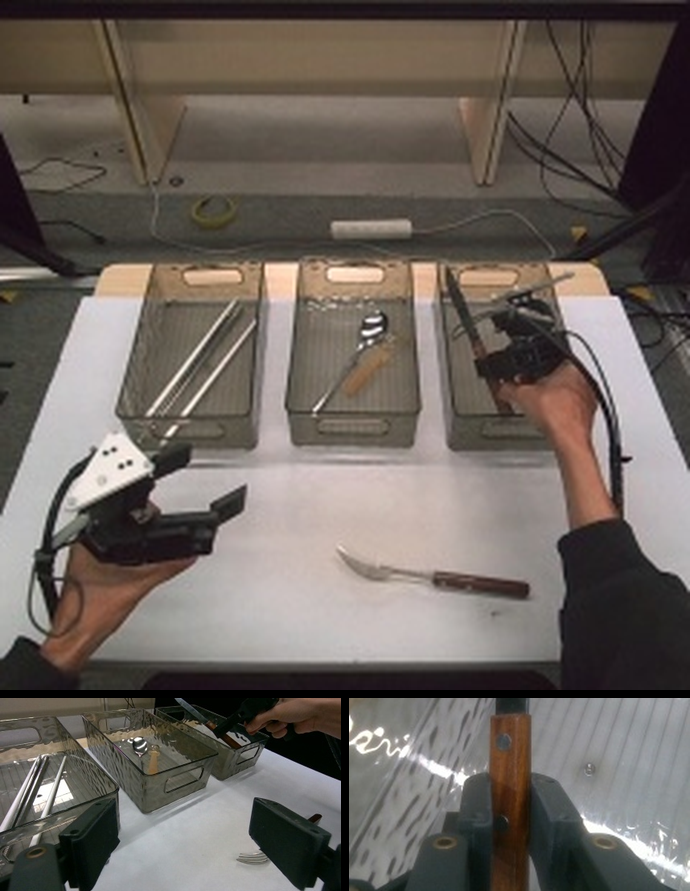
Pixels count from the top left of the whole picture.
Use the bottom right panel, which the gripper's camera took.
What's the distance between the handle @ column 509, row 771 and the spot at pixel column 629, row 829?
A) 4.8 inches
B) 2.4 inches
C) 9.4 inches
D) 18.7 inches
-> A) 4.8 inches
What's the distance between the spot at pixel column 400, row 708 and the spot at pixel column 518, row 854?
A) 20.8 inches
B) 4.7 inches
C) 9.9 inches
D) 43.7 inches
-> B) 4.7 inches
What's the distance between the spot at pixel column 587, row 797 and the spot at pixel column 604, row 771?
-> 0.8 inches.
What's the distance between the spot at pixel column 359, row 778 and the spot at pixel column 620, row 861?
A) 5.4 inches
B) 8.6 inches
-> A) 5.4 inches
